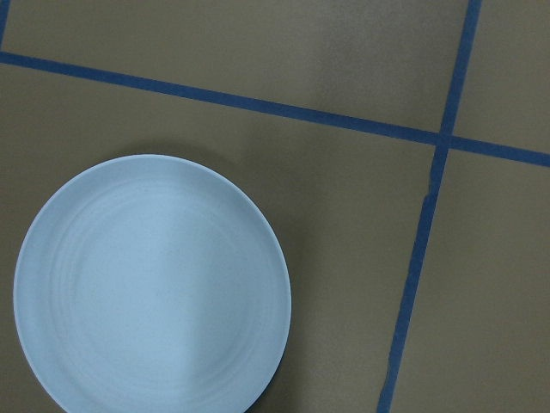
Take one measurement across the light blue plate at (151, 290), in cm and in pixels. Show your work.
Actual size: about 22.4 cm
Edges: (15, 283), (289, 283)
Size in pixels = 289 - 15 = 274 px
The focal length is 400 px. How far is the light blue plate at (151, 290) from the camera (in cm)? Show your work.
Distance from the camera = focal length * actual size / size in pixels = 400 * 22.4 / 274 = 32.7 cm
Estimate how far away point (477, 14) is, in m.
0.309
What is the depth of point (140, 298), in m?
0.333
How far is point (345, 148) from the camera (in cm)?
32.1
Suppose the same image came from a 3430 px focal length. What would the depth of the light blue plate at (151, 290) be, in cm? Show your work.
Distance from the camera = focal length * actual size / size in pixels = 3430 * 22.4 / 274 = 280.4 cm
